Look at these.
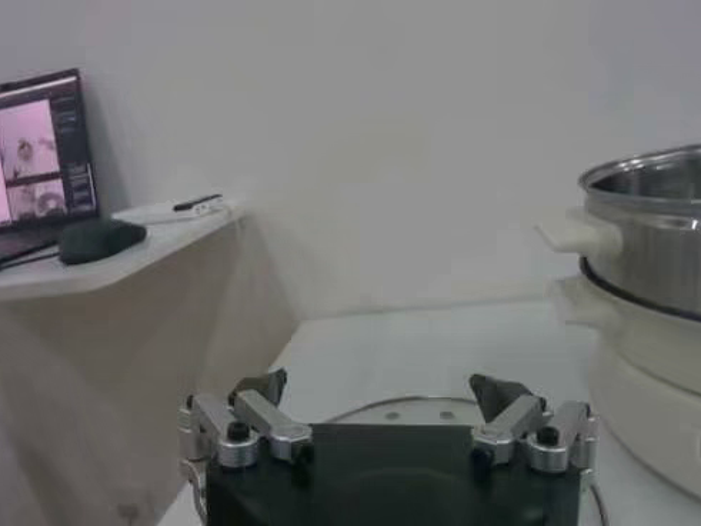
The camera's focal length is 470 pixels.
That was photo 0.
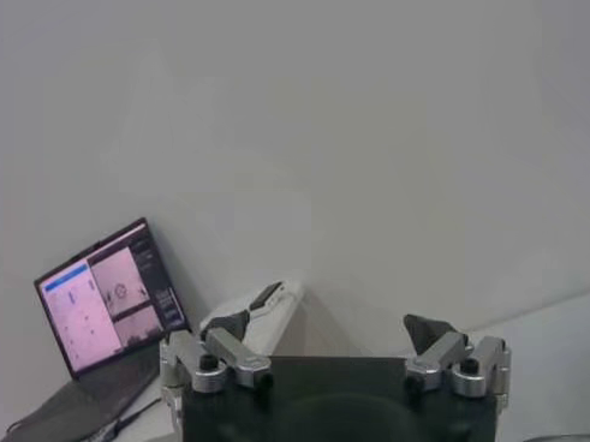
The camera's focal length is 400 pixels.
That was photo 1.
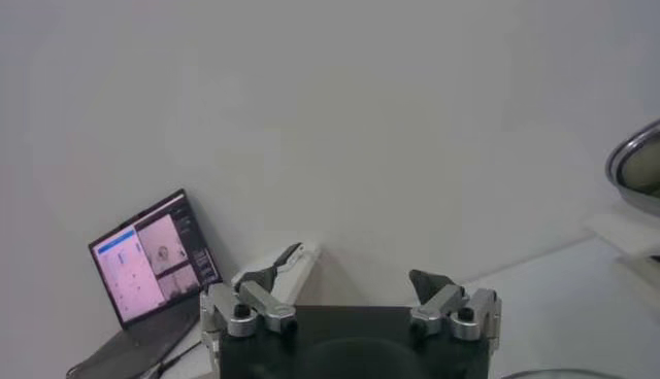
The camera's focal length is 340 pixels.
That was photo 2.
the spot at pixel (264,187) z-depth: 76.8 cm
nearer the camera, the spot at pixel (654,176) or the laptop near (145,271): the spot at pixel (654,176)
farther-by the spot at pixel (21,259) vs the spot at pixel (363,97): 38.0 cm
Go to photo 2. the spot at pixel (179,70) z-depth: 76.1 cm
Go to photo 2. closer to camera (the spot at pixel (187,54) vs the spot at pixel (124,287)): the spot at pixel (187,54)
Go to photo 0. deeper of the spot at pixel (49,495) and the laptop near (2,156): the spot at pixel (49,495)
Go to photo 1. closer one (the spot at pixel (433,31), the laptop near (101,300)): the spot at pixel (433,31)
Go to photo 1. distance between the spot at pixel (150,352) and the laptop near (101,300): 18.6 cm
